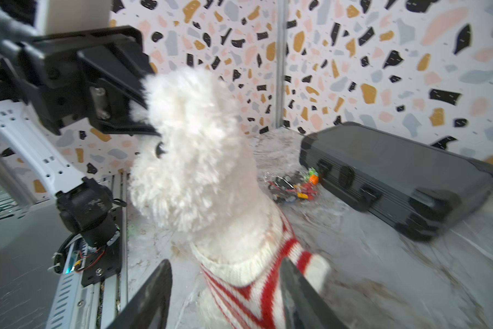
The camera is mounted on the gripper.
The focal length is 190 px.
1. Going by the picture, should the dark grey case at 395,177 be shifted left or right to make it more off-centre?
right
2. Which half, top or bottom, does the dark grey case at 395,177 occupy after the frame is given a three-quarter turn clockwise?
top
